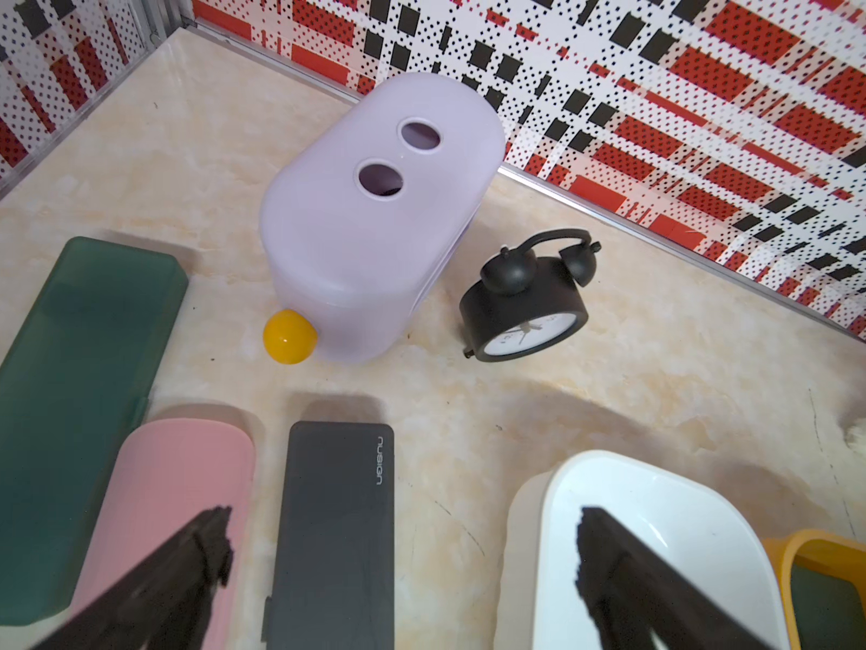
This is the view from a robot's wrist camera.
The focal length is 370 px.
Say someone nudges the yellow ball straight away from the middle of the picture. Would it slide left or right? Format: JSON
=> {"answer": "left"}
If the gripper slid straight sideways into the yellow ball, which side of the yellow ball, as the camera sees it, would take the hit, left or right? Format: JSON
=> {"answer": "right"}
